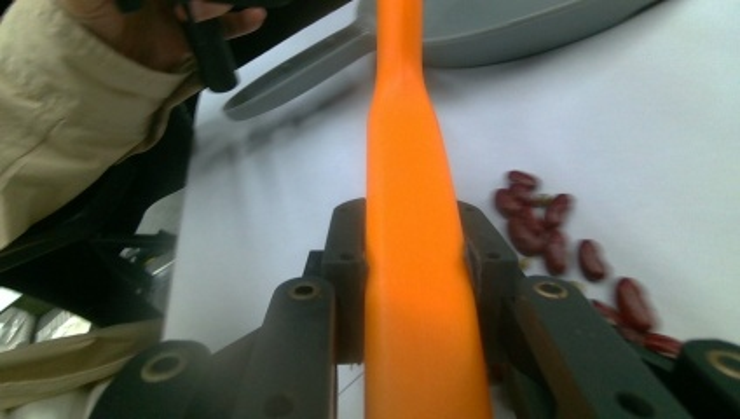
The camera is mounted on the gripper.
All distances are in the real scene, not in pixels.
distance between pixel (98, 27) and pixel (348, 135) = 15.0 cm
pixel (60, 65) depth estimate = 21.0 cm
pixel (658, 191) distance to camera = 13.2 cm
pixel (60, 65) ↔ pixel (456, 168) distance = 22.5 cm
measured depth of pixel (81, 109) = 22.7 cm
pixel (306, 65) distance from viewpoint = 23.5 cm
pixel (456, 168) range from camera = 18.0 cm
